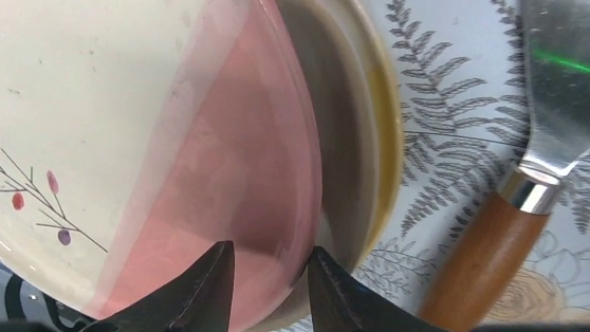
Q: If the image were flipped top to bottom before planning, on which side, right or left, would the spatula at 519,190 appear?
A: right
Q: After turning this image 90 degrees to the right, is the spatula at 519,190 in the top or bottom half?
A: bottom
